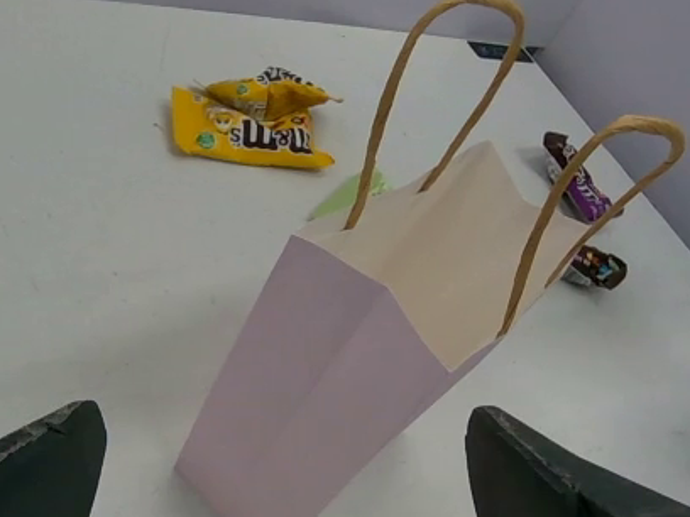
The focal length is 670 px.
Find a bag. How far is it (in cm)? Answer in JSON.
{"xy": [379, 308], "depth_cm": 23.7}
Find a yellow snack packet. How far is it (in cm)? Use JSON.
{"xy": [210, 130], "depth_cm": 55.2}
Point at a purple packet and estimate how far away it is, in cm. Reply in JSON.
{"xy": [585, 201], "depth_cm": 70.2}
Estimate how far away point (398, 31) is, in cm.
81.9
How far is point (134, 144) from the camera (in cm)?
53.4
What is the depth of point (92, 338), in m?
0.42
